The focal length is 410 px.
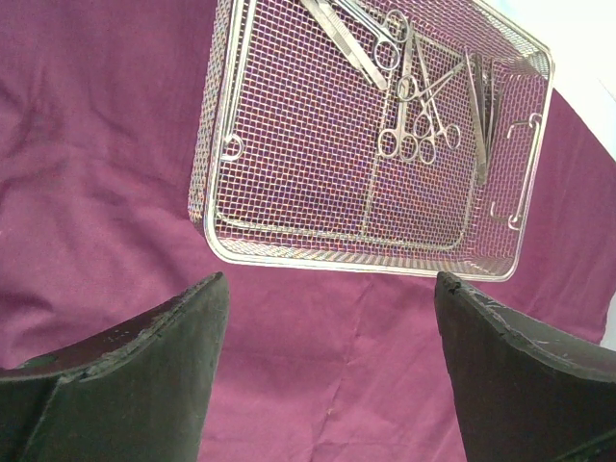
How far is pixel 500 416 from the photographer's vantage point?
88 millimetres

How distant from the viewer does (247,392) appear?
364 millimetres

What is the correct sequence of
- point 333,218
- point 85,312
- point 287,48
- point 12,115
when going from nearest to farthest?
point 12,115, point 85,312, point 287,48, point 333,218

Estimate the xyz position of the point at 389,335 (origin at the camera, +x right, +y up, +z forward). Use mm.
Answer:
(89, -113, 444)

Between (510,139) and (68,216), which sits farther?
(510,139)

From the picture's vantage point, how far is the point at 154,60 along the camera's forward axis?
0.956 feet

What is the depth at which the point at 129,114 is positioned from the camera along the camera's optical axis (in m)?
0.288

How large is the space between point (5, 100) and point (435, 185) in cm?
37.1

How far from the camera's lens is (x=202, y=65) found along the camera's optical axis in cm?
30.8

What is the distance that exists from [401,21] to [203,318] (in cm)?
36.8

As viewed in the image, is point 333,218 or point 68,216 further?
point 333,218

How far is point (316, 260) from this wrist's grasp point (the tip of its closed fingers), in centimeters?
15.6

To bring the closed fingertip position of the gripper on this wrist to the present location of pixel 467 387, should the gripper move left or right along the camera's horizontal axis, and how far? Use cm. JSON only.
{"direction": "right", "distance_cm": 3.5}

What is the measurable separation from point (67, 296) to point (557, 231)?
2.024ft

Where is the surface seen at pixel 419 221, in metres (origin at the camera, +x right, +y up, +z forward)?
(0.121, 0.010, 0.441)

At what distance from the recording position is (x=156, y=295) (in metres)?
0.314

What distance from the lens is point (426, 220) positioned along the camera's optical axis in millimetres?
446

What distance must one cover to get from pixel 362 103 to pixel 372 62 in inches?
1.54

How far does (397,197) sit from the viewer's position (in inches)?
16.51

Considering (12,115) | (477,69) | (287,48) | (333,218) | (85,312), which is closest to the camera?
(12,115)

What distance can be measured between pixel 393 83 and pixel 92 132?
0.866 ft

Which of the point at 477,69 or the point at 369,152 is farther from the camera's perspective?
the point at 477,69

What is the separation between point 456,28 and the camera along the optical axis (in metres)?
0.402

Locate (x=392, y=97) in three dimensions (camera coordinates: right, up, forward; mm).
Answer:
(82, 130, 398)

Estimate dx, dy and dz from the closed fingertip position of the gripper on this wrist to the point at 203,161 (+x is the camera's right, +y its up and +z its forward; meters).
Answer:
(-0.076, 0.064, 0.124)

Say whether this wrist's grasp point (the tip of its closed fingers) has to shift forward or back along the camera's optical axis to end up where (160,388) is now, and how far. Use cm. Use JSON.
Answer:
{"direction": "back", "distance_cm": 5.6}

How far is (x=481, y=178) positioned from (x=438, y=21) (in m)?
0.181
